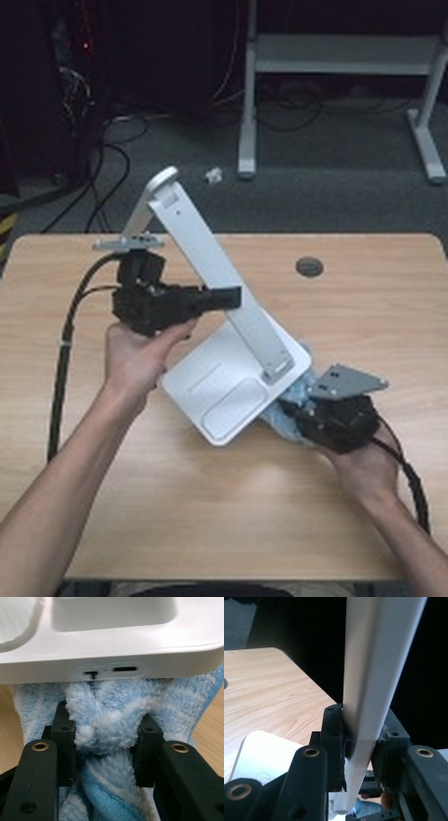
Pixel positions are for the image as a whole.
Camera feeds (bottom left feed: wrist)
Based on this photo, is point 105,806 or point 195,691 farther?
point 195,691

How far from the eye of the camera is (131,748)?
8.9cm

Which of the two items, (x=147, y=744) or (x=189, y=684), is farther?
(x=189, y=684)

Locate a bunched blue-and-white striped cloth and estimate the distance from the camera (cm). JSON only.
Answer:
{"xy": [107, 718], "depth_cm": 8.1}

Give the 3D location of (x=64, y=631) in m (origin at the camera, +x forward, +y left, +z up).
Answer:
(0.082, 0.020, 0.033)

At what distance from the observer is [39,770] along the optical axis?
2.25 inches

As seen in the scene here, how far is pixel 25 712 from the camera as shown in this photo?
0.103m

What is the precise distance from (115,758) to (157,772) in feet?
0.055

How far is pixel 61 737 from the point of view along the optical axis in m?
0.076

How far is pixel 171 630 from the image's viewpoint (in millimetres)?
79

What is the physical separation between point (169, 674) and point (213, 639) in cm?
1.8

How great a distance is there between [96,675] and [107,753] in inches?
1.28

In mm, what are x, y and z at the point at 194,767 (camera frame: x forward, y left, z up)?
(67, -25, -18)

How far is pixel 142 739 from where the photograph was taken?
80 millimetres

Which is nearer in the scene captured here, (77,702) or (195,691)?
(77,702)

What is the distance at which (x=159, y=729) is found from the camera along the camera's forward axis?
82 millimetres

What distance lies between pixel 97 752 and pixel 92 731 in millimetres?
10

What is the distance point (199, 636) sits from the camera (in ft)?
0.257
